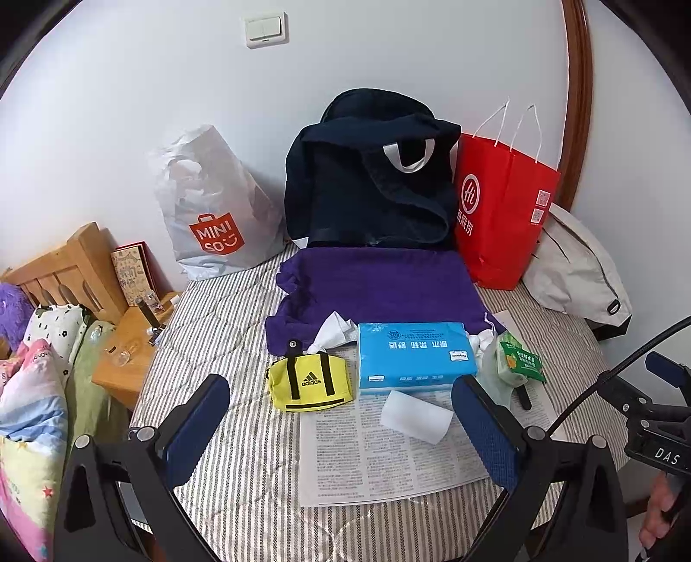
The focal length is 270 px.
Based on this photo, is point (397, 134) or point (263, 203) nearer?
point (397, 134)

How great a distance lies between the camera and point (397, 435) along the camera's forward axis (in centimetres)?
29.8

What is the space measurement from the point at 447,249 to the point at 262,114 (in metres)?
0.509

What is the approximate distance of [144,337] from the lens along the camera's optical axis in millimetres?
634

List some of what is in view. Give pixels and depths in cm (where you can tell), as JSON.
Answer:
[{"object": "striped bed", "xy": [225, 328], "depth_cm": 43.9}, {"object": "navy bag", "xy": [367, 185]}, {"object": "white wall", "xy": [129, 108]}, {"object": "blue tissue pack", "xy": [414, 354], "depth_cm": 32.1}, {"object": "yellow pouch", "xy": [309, 381], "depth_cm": 34.3}, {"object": "red bag", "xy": [501, 207], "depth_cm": 37.6}]

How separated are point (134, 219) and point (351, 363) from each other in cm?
76.3

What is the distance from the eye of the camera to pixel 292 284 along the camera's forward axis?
438 millimetres

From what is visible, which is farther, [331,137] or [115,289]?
[115,289]

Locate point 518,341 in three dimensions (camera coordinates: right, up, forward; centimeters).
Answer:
(31.2, -7.2, 38.7)

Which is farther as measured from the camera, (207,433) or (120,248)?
(120,248)

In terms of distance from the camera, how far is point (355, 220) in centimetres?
55.8

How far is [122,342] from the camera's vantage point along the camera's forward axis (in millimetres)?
617

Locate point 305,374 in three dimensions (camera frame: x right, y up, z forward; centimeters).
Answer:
(-4.9, -10.0, 34.8)

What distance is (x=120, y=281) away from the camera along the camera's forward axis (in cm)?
67.9

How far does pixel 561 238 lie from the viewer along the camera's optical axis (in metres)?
0.409

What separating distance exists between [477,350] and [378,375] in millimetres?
146

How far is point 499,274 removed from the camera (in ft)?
1.517

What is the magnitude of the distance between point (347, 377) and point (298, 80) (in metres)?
0.587
